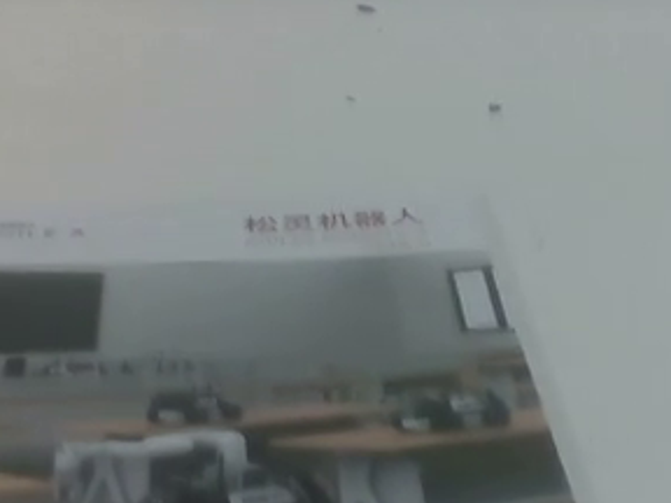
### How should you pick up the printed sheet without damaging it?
Gently by an edge, without creasing it

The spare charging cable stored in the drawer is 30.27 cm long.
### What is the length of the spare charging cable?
30.27 cm

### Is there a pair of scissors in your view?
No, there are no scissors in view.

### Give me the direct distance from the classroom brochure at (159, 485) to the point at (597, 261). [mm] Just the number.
192

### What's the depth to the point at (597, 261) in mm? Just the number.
502

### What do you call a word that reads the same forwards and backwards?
A palindrome

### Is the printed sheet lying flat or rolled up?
Lying flat

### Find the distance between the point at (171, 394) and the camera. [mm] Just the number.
430

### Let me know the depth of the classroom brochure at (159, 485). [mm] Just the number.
390

